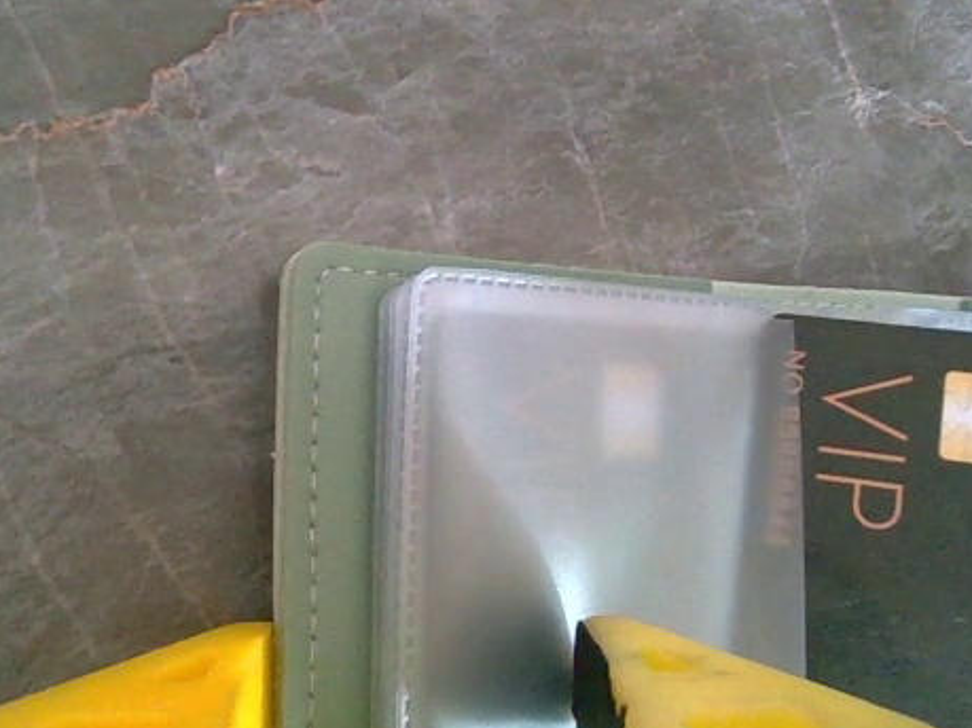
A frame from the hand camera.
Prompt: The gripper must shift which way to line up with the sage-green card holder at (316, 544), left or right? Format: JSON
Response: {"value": "left"}

